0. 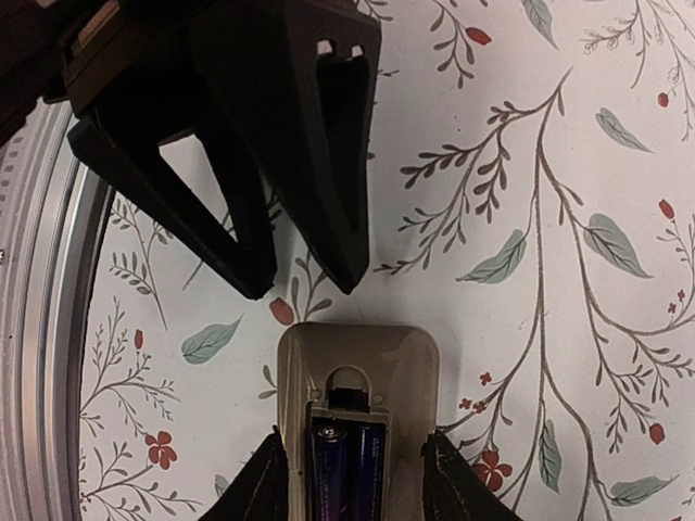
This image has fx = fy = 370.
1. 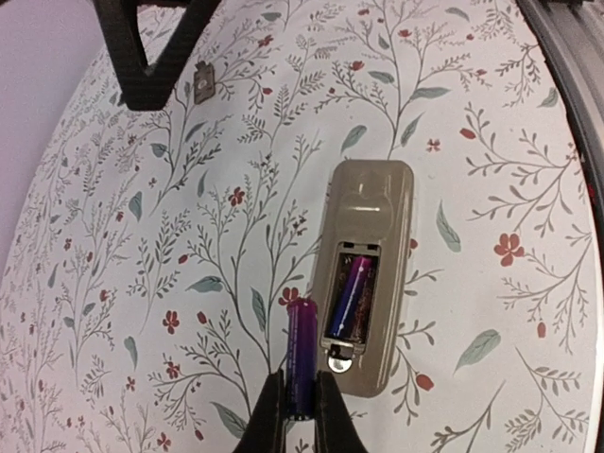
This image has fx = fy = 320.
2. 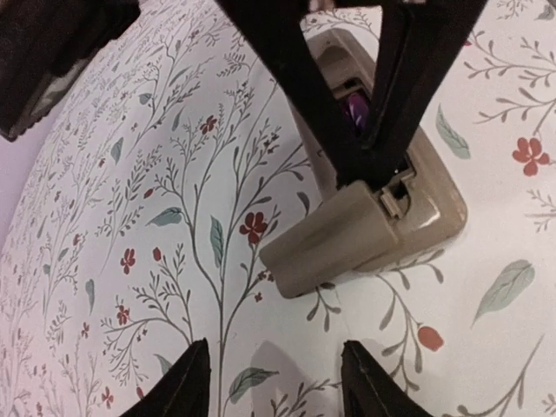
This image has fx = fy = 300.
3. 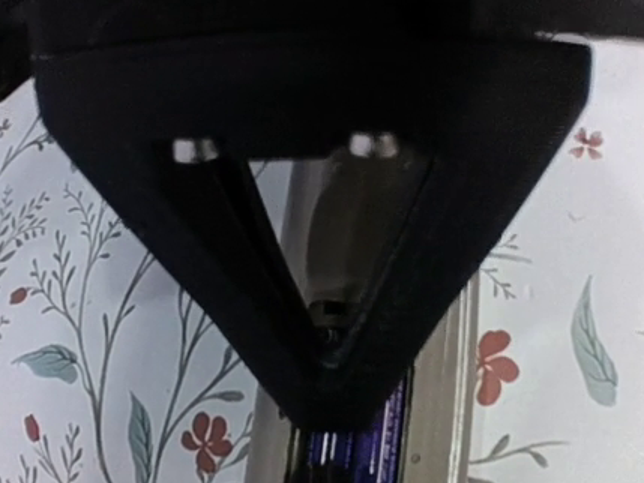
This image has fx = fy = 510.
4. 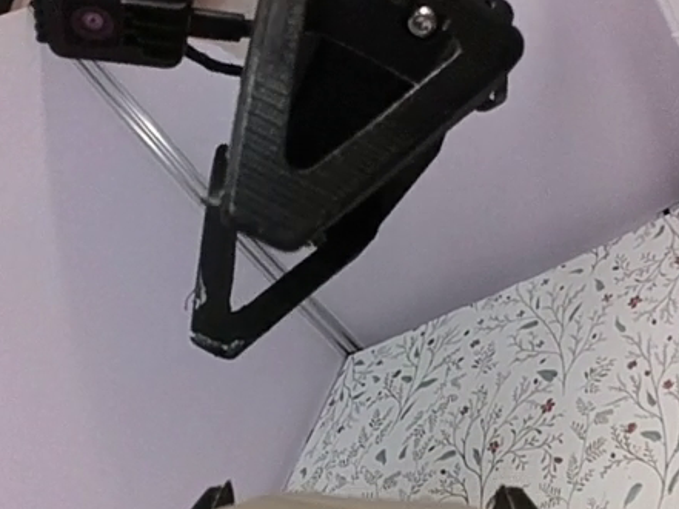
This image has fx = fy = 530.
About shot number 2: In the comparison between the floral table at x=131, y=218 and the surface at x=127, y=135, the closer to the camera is the floral table at x=131, y=218.
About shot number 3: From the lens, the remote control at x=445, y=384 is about 10.1 centimeters away.
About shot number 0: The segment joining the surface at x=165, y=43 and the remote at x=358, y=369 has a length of 9.2 centimeters.
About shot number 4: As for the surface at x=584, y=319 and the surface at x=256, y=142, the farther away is the surface at x=584, y=319.
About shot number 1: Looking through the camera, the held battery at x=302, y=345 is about 9.3 centimeters away.
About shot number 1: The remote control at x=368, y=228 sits 16.7 centimeters from the camera.
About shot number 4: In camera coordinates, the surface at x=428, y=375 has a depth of 75.4 centimeters.
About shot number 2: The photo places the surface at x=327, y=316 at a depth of 10.8 centimeters.
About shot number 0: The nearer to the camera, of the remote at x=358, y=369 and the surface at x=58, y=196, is the remote at x=358, y=369.
